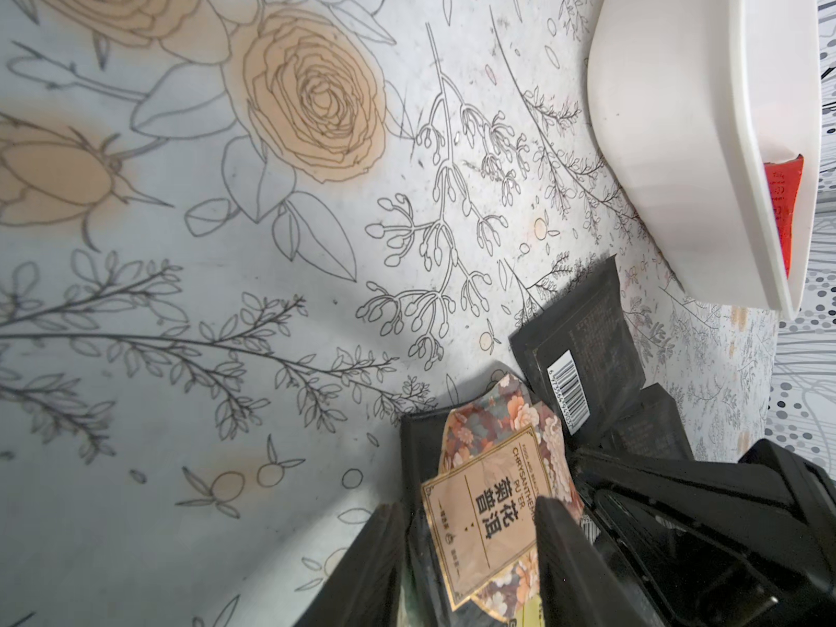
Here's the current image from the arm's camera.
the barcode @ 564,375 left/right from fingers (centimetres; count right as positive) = 4.6
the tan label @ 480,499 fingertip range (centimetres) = 2.6
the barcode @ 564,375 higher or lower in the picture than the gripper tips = higher
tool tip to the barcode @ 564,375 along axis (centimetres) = 7.1
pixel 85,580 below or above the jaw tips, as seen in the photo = below
